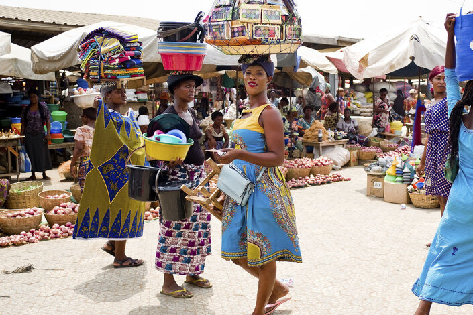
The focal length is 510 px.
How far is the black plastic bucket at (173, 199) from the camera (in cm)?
355.7
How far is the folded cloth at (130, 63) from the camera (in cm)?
482.4
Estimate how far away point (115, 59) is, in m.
4.727
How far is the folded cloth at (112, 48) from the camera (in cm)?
473.8
